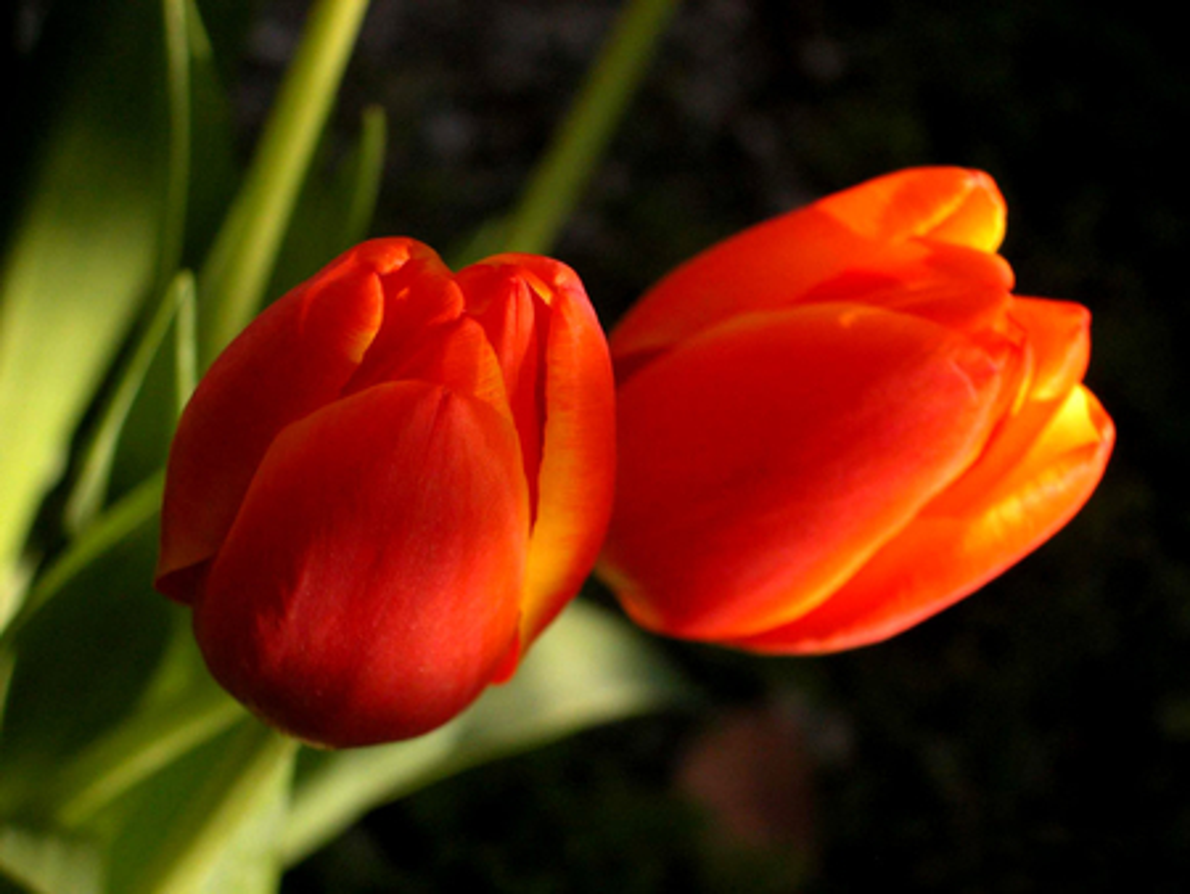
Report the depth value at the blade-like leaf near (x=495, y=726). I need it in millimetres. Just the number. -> 313
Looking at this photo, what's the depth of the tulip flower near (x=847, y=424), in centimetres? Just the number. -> 22.0
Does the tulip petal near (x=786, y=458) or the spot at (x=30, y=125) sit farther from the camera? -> spot at (x=30, y=125)
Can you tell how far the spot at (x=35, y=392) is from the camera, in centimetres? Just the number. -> 29.9
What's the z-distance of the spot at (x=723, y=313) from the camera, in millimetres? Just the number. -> 236
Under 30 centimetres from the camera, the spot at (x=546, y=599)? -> Yes.
